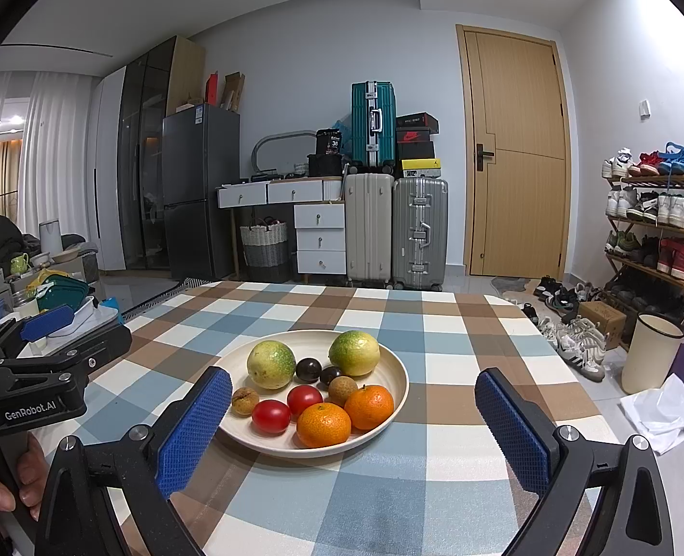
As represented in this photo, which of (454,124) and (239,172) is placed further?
(239,172)

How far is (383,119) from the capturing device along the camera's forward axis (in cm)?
174.4

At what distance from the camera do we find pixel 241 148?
2.44 m

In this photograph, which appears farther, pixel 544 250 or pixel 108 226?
pixel 108 226

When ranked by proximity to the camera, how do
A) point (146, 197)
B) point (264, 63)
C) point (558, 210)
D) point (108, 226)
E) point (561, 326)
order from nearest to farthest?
point (561, 326)
point (558, 210)
point (264, 63)
point (146, 197)
point (108, 226)

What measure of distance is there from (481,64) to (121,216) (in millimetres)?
3761

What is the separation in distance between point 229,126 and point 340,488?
8.852 feet

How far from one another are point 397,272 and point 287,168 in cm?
129.3

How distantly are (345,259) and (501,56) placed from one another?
7.354ft

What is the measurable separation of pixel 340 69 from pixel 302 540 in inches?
108.06

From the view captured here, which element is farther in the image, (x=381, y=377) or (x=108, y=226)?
(x=108, y=226)

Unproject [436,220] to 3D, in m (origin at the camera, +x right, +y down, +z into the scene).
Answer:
(0.588, -0.362, 1.773)

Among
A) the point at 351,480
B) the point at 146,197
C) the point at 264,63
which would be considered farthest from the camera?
the point at 146,197

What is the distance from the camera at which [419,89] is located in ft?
6.57

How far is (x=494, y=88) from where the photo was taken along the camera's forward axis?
72.75 inches

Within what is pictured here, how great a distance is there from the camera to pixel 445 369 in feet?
1.04

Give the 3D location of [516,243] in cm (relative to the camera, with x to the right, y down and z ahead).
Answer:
(145.8, -29.9, 218.1)

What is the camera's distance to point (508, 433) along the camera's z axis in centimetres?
7.3

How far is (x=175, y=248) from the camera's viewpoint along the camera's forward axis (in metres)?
2.28

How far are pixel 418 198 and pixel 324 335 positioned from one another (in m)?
1.58

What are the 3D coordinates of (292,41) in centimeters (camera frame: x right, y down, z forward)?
(-48.5, -218.1, 207.1)

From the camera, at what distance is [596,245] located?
64.69 inches

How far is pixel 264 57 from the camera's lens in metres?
2.16
